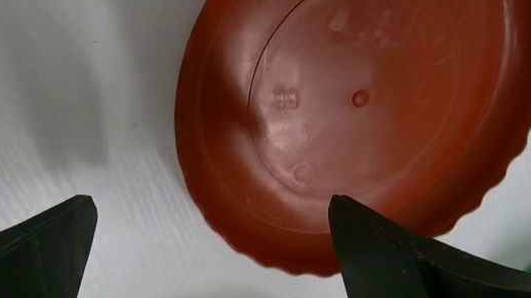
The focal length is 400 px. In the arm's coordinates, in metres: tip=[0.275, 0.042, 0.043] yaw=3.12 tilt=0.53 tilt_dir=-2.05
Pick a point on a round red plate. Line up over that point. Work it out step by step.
Round red plate: at (366, 57)
Where the gripper would land: (197, 174)
Gap right in the picture ≈ 0.077 m
Gap up in the picture ≈ 0.046 m
Picture right, in the arm's axes = (cos(yaw), sin(yaw)) = (cos(3.12), sin(3.12)) = (-1.000, 0.022)
Picture up, in the arm's axes = (-sin(yaw), cos(yaw)) = (-0.022, -1.000)
Move = gap right × picture right + gap up × picture up = 0.077 × (-1.000, 0.022) + 0.046 × (-0.022, -1.000) = (-0.078, -0.044) m
New position = tip + move = (0.275, 0.042) + (-0.078, -0.044) = (0.197, -0.002) m
Distance to move = √((-0.078)² + (-0.044)²) = 0.090 m
Lined up before the move (within 0.02 m)? 0.090 ≥ 0.02, so no
